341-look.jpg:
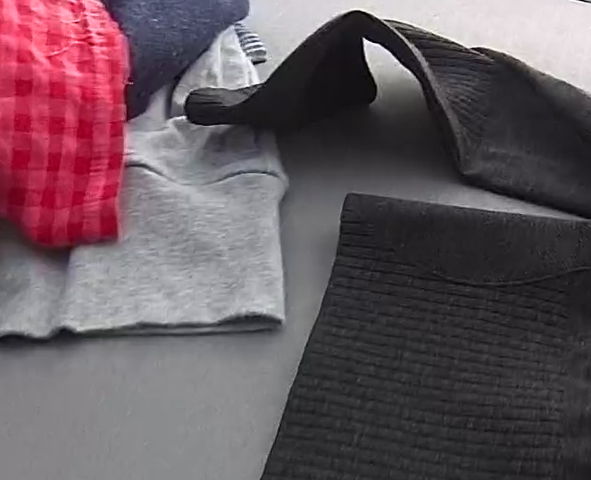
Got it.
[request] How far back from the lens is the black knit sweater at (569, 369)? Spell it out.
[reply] Twenty-one centimetres.
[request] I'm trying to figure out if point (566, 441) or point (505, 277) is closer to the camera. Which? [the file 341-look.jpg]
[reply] Point (566, 441).
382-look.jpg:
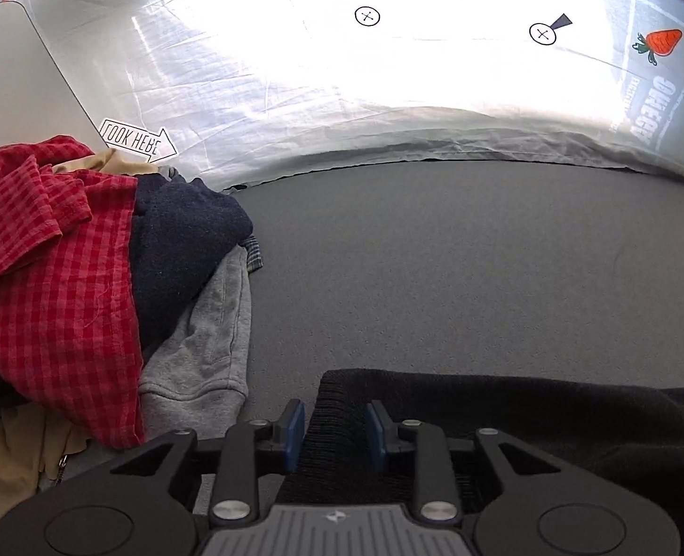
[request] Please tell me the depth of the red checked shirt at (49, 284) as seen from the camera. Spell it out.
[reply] Nineteen centimetres.
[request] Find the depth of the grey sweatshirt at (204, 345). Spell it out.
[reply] Twenty-four centimetres.
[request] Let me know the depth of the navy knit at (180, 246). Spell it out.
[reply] Twenty-seven centimetres.
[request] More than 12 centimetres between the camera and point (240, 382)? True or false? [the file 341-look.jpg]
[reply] True.
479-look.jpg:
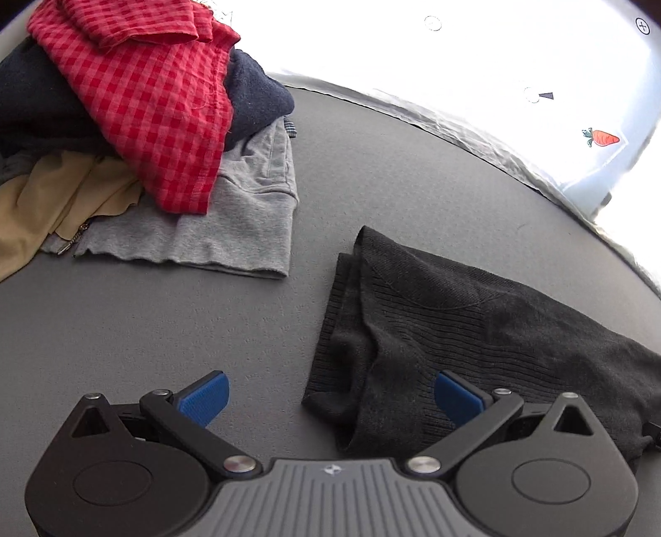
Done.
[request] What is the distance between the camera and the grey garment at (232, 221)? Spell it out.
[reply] Twenty-three centimetres.
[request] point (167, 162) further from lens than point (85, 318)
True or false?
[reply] True.
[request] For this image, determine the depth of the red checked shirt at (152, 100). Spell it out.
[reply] Eighteen centimetres.
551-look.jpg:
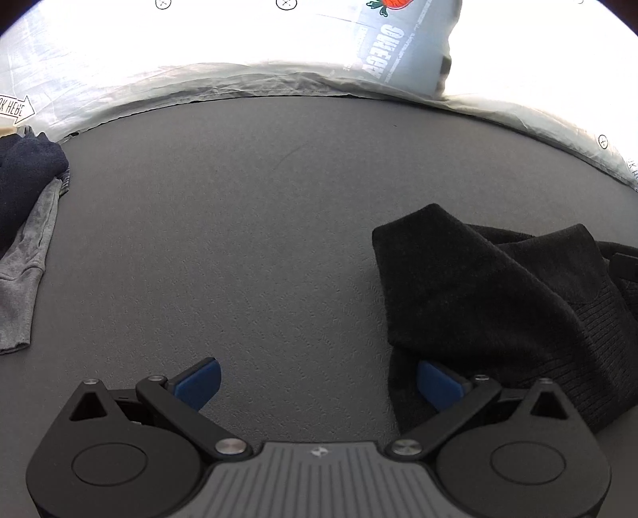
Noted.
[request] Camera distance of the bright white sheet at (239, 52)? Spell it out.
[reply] Thirty-two centimetres.
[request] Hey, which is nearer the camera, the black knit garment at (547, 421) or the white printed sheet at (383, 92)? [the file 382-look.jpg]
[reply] The black knit garment.
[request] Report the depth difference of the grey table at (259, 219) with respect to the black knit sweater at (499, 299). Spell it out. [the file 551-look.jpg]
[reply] Nine centimetres.
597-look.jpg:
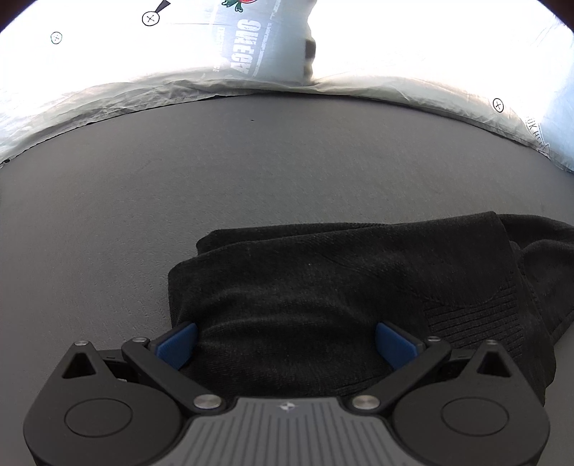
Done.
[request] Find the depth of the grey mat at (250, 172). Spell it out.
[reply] Twenty-three centimetres.
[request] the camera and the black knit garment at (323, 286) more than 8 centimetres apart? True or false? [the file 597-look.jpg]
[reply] True.
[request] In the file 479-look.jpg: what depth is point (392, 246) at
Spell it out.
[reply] Twenty-three centimetres.
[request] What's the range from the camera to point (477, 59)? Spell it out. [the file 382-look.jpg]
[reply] Thirty centimetres.
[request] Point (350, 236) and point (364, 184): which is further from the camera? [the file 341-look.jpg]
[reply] Point (364, 184).
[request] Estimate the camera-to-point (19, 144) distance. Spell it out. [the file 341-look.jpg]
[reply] Twenty-five centimetres.
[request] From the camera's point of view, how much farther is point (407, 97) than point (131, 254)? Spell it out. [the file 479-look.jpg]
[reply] Twenty-eight centimetres.
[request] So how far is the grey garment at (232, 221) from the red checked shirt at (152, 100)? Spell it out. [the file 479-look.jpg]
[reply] Twelve centimetres.
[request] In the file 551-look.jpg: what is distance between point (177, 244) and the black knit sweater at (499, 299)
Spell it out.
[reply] Twenty-two centimetres.
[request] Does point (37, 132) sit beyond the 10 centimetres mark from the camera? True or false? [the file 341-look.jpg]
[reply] True.
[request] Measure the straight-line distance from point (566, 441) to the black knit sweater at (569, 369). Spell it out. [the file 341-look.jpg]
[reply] Three centimetres.
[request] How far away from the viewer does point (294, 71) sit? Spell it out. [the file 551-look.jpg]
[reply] Thirty-five centimetres.
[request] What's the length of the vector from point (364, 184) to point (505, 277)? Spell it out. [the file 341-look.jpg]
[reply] Nine centimetres.
